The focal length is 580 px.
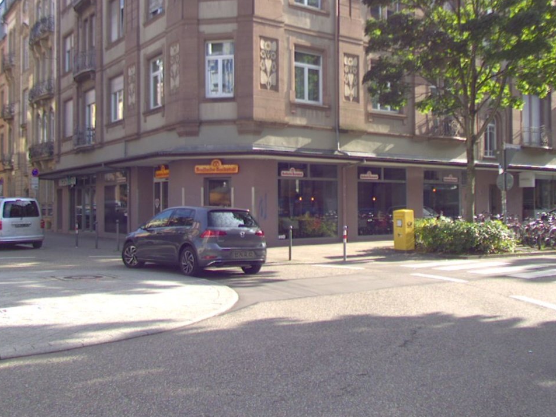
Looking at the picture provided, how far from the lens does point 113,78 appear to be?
84.9 feet

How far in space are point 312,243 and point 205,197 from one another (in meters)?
4.22

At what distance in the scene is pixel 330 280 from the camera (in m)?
12.0

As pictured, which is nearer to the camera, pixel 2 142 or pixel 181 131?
pixel 181 131

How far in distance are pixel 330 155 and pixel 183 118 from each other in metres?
5.66

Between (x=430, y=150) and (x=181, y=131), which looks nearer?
(x=181, y=131)

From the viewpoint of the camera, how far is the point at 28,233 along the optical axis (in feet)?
64.9

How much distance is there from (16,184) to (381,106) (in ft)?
96.8

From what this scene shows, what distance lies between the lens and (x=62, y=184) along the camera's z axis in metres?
29.9

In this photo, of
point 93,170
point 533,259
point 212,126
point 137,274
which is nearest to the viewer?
point 137,274

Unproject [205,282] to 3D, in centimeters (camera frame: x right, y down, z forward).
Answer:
(-138, 135, 1107)

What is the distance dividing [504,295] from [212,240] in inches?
208

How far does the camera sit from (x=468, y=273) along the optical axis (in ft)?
44.6

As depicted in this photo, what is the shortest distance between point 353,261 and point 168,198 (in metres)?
8.85

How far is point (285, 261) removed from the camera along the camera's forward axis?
1662 centimetres

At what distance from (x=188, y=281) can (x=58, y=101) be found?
2484 centimetres

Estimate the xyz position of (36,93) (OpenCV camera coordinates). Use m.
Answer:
(-15.46, -7.14, 36.66)

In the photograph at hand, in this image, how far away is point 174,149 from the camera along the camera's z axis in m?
20.9

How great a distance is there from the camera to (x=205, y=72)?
20.3 meters

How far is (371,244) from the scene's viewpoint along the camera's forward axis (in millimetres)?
22165

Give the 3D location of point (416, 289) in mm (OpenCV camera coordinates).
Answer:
(2412, 1380, 10295)

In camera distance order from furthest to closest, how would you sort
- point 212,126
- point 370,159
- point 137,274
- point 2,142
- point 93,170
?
point 2,142, point 93,170, point 370,159, point 212,126, point 137,274
